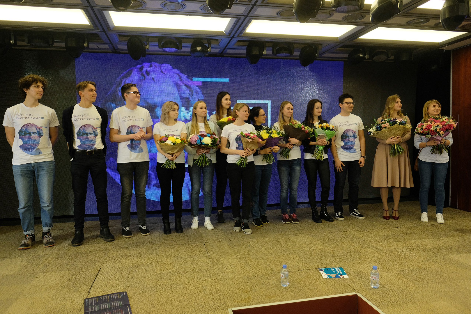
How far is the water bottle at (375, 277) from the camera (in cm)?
244.4
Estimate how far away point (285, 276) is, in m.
2.48
